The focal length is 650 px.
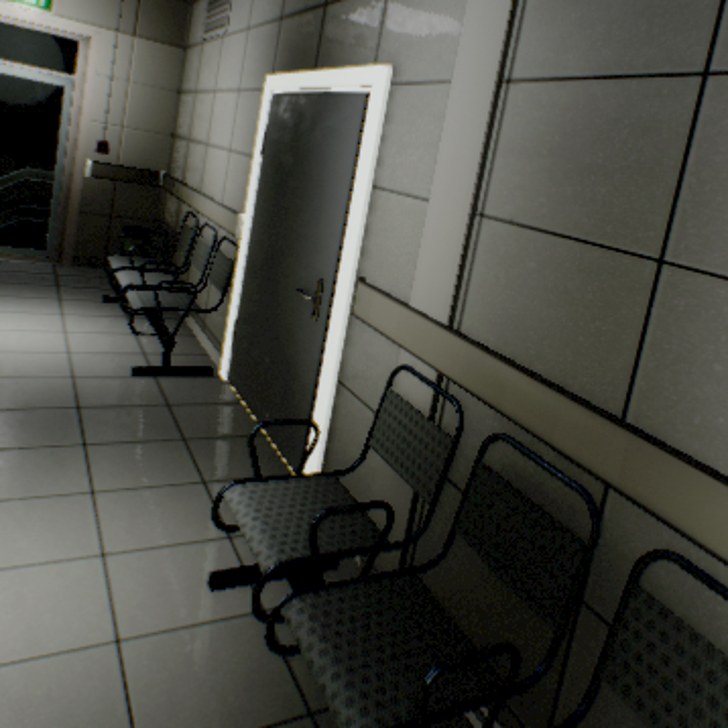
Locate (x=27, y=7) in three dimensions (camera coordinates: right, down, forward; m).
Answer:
(-3.35, -3.59, 6.49)

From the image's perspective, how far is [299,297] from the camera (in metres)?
3.72

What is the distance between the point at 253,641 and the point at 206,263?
3509 millimetres

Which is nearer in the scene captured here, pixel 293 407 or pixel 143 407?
pixel 293 407

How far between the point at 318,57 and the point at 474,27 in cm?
168

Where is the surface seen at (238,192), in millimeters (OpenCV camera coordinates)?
(-945, -1340, 5008)

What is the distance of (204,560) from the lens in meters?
2.94

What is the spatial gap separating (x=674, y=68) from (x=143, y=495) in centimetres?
292

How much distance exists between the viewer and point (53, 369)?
15.3ft

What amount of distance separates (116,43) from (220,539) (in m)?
6.03

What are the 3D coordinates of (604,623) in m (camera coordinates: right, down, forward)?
(0.66, 0.69, 1.82)

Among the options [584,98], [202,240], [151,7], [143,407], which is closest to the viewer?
[584,98]

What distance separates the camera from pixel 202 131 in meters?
6.16

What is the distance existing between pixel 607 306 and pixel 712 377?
37 cm

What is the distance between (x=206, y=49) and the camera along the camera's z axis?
244 inches

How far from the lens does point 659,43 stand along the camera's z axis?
158 cm

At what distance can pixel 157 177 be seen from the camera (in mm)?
7550

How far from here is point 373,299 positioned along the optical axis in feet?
9.61

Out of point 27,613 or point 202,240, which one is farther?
point 202,240

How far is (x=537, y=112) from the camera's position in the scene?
6.61ft

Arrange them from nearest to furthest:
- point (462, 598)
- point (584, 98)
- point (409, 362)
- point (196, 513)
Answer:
point (584, 98) → point (462, 598) → point (409, 362) → point (196, 513)

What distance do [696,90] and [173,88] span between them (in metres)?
6.99

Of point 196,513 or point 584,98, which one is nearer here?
point 584,98
